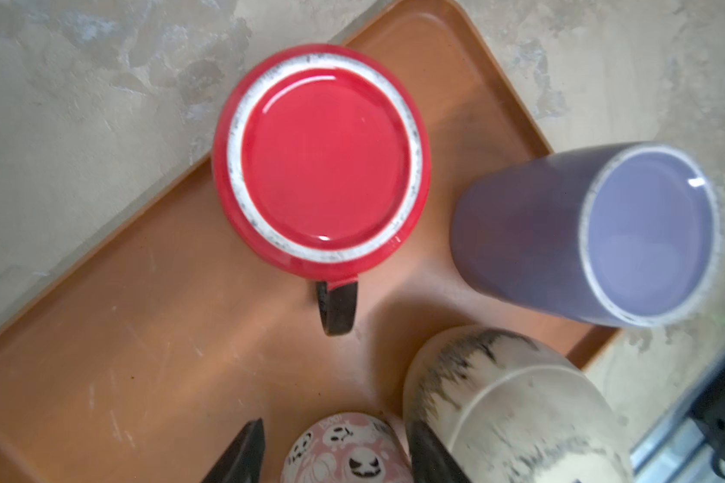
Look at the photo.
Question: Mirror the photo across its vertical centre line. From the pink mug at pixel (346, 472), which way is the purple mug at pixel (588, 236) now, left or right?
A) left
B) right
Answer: A

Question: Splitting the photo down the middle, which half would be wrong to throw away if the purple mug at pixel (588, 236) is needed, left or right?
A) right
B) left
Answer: A

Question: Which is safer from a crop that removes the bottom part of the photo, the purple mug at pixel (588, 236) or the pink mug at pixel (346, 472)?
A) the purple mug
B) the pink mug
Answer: A

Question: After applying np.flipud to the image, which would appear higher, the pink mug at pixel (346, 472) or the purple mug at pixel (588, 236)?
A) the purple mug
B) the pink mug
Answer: B

